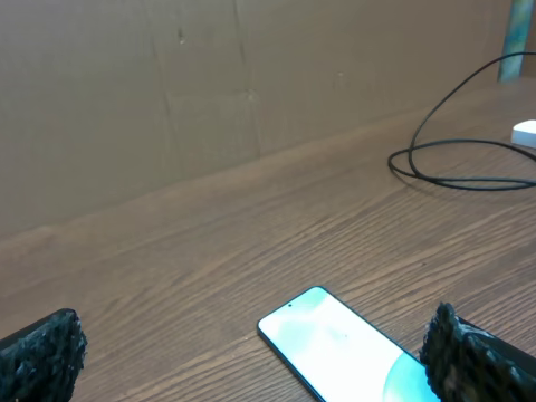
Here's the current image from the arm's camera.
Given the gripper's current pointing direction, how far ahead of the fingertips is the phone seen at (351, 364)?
~11.7 centimetres.
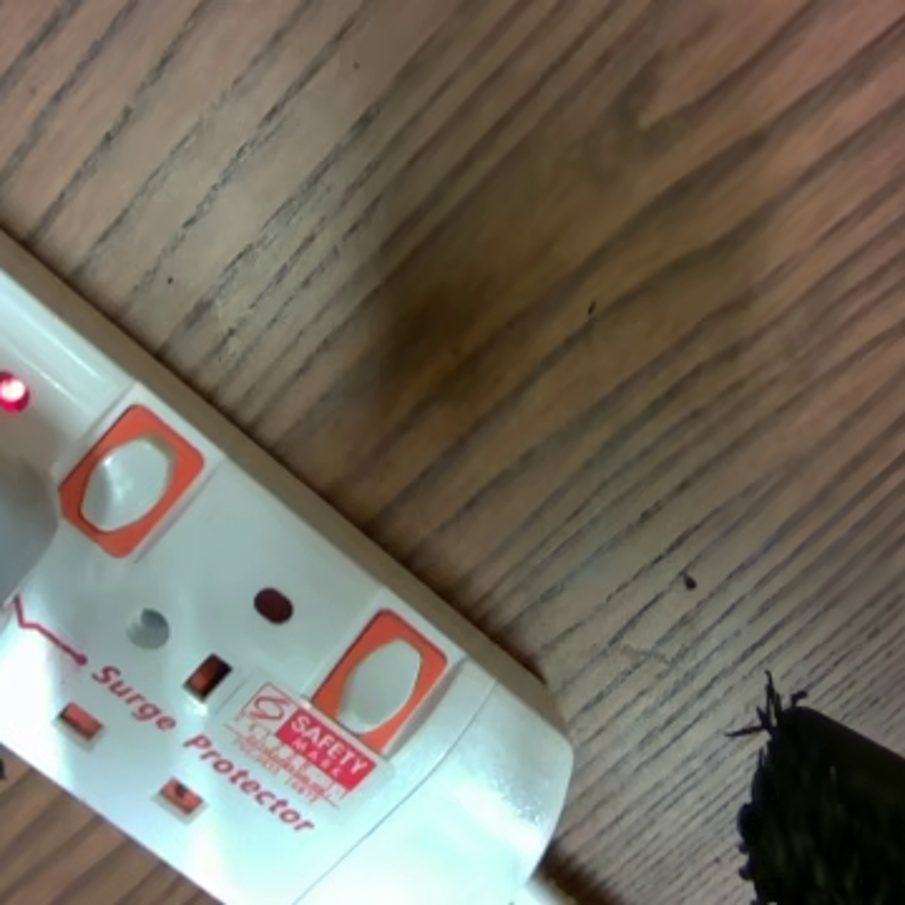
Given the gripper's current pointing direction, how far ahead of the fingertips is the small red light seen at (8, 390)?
~5.0 centimetres.
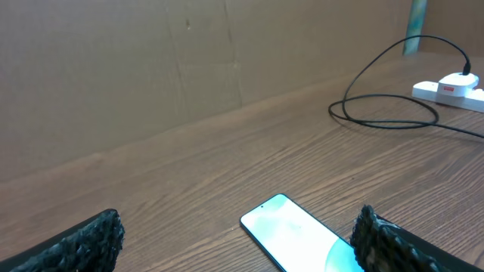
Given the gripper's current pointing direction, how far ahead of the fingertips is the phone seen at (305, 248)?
~11.4 centimetres.
